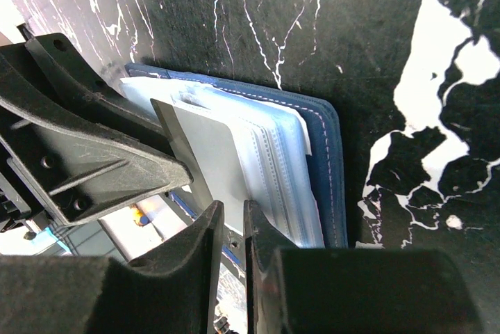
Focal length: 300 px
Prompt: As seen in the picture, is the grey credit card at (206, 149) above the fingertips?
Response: yes

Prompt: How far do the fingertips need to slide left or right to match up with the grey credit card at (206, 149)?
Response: 0.012 m to the left

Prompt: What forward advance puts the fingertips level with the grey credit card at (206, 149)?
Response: around 0.021 m

